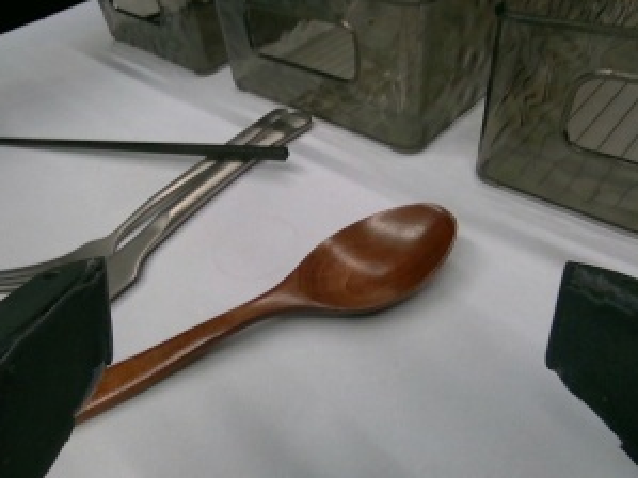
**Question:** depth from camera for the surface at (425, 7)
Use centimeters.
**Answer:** 19.2 centimeters

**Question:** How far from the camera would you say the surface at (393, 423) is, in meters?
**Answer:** 0.145 meters

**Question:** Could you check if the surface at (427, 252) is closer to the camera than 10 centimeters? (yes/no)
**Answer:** No

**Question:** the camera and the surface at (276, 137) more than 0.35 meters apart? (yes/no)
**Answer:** No

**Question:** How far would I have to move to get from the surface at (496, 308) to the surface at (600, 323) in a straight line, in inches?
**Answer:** 3.7 inches

